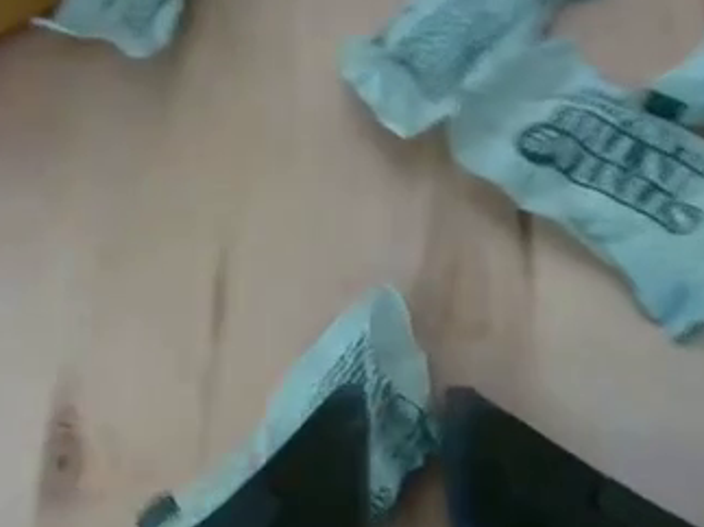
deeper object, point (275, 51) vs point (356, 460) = Point (275, 51).
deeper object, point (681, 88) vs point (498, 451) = Point (681, 88).
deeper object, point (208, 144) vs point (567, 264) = Point (208, 144).
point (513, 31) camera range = 5.1 in.
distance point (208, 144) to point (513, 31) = 2.4 in.
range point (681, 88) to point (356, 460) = 3.3 in.
